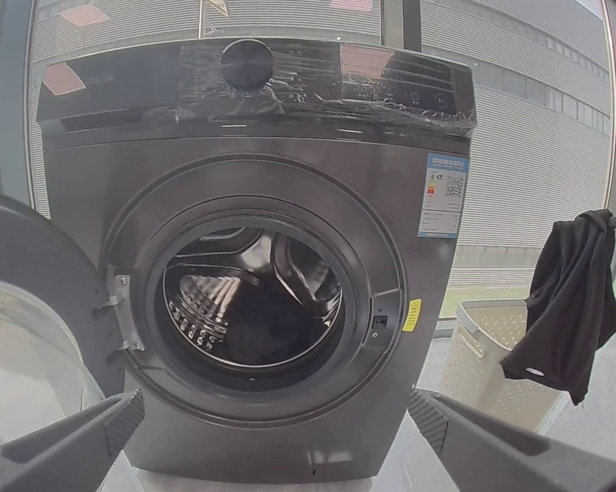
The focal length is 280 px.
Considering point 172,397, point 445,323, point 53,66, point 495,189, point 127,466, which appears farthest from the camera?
point 445,323

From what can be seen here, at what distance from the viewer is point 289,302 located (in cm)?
61.0

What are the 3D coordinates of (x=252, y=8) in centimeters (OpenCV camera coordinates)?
(-16.4, -81.0, 77.4)

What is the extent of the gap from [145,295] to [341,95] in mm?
370

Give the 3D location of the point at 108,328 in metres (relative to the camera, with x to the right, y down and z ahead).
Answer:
(-0.268, 0.113, 0.315)

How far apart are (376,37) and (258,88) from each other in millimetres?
846

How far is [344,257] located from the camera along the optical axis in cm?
38.0

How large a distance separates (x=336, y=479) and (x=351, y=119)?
0.72 metres

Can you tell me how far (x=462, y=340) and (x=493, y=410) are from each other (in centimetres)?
20.4

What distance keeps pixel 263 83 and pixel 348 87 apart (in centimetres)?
9.7

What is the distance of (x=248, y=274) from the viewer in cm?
60.9

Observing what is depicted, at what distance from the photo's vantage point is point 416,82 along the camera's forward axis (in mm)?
312

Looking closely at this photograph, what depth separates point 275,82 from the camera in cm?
29.1

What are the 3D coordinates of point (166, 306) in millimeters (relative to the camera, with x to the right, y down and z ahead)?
(-235, 103, 430)

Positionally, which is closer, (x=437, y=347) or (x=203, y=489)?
(x=203, y=489)

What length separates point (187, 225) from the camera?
1.106 ft

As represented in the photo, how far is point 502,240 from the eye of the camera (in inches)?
45.74

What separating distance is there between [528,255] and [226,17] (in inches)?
64.20

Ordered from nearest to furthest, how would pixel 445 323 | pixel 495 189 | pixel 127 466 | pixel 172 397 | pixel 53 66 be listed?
pixel 53 66
pixel 172 397
pixel 127 466
pixel 495 189
pixel 445 323

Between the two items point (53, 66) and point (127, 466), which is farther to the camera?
point (127, 466)

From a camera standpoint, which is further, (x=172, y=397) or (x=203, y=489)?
(x=203, y=489)

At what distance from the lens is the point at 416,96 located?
1.031ft

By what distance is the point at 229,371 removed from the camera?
476 millimetres
